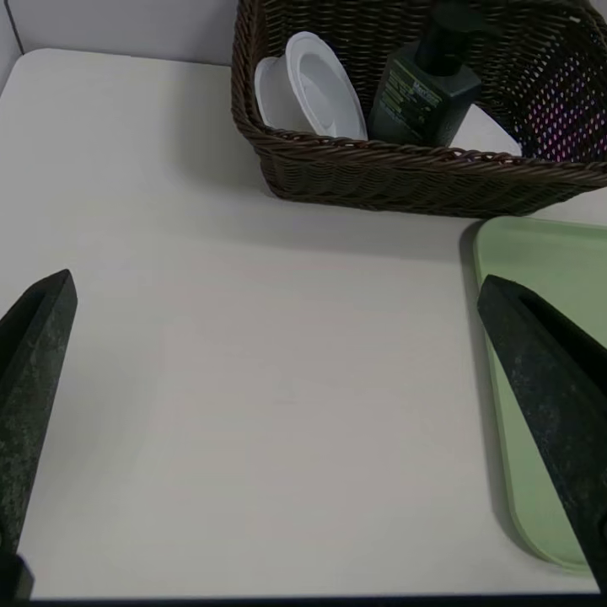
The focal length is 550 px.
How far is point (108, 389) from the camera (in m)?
0.38
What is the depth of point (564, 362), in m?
0.09
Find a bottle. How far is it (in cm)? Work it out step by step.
Location: (427, 89)
Endpoints: (388, 60), (478, 93)
Span in pixels = sqrt((478 - 388)^2 + (93 - 60)^2) = 96 px
Physical span: about 6.7 cm
Depth = focal length * physical span / span in pixels = 550 * 6.7 / 96 = 38.4 cm
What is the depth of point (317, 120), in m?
0.39
